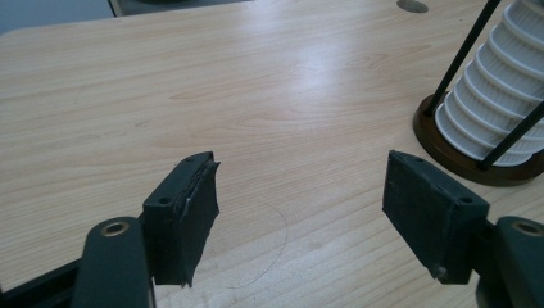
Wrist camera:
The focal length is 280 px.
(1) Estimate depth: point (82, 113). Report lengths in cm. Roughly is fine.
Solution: 24
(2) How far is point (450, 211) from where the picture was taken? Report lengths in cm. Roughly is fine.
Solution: 7
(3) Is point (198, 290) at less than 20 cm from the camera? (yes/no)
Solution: Yes
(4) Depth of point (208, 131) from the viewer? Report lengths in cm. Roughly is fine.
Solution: 24
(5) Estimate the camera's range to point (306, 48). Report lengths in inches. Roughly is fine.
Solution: 13
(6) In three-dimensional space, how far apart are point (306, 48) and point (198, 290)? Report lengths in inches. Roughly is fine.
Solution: 11
